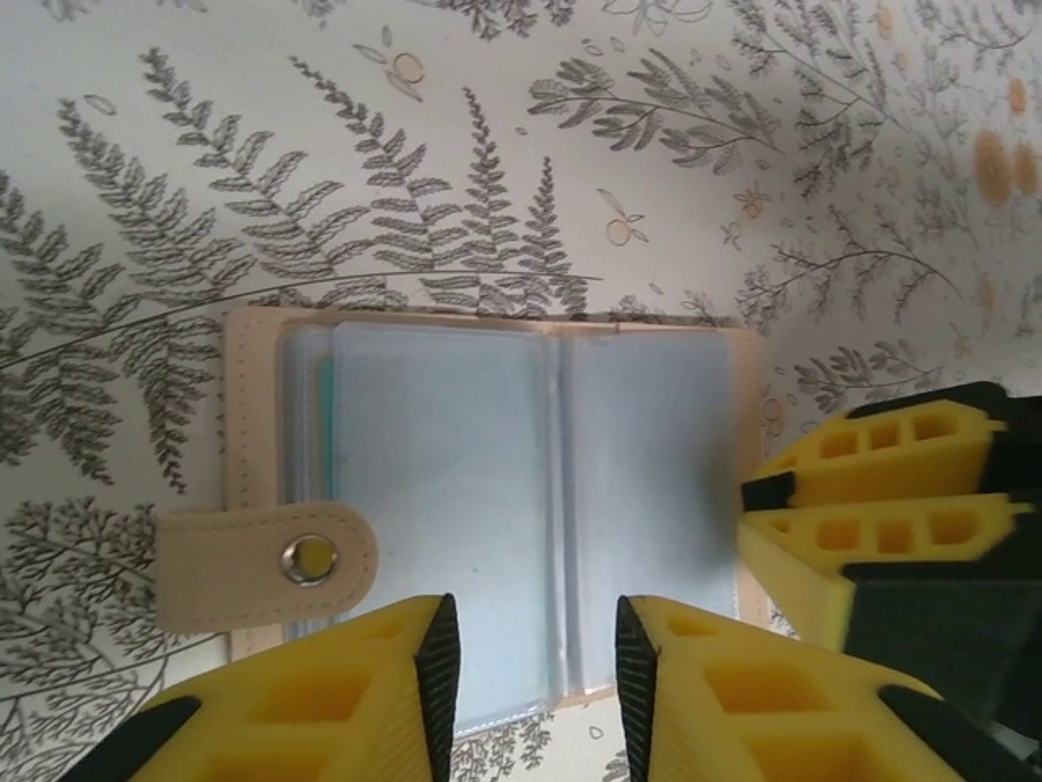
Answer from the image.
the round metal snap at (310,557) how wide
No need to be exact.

1 cm

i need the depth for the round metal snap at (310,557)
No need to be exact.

12 cm.

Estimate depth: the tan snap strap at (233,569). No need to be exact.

I'd estimate 12 cm.

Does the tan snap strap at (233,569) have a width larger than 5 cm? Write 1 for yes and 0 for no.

0

